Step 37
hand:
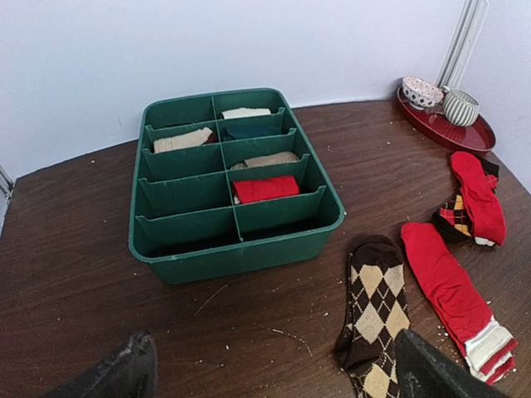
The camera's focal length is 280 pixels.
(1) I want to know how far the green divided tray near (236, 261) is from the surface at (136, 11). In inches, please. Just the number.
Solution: 16.0
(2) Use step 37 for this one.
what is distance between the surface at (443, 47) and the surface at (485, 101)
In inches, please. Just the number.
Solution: 7.8
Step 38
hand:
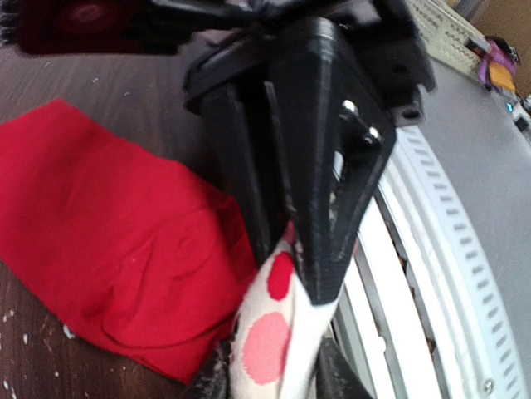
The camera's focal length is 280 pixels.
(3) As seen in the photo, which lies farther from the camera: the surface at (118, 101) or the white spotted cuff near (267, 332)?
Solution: surface at (118, 101)
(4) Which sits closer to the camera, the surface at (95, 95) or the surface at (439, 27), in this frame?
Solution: surface at (95, 95)
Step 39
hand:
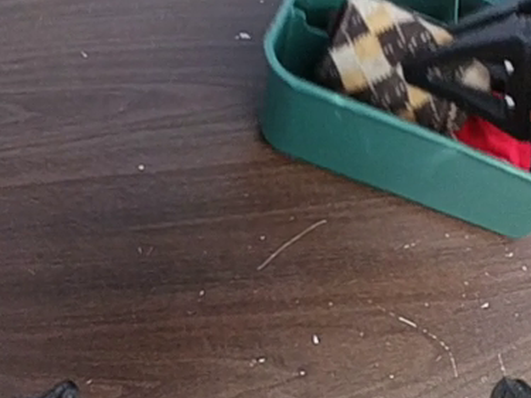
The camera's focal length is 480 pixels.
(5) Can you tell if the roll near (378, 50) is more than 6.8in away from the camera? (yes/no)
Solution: Yes.
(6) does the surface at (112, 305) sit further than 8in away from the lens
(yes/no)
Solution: Yes.
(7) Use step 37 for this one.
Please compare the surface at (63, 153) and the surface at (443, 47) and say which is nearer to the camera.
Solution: surface at (63, 153)
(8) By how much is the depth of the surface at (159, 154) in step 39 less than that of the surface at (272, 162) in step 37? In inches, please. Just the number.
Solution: 3.0
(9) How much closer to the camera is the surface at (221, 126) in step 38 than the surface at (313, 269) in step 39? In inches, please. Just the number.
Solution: 7.7
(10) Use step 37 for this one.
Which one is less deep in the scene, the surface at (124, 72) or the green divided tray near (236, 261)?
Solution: green divided tray near (236, 261)
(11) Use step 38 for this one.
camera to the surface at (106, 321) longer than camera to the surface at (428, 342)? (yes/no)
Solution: No.
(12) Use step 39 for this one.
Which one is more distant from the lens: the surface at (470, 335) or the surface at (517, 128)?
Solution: surface at (470, 335)
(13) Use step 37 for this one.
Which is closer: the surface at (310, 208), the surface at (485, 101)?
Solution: surface at (310, 208)
